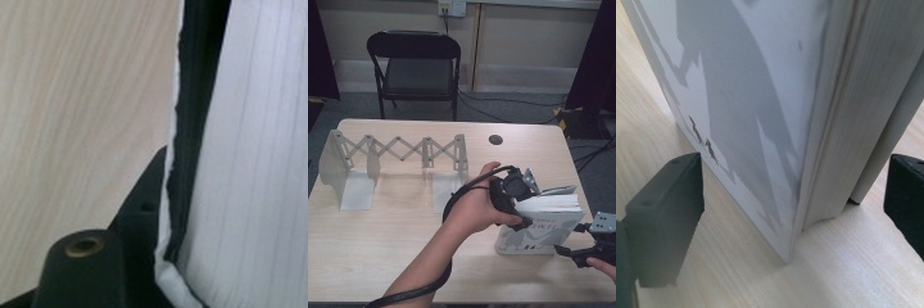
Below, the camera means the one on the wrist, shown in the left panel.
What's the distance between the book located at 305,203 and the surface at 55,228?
Best guess: 24.5 cm.
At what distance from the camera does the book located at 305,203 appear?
Around 6.9 cm.
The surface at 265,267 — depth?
It's roughly 7.0 cm from the lens.
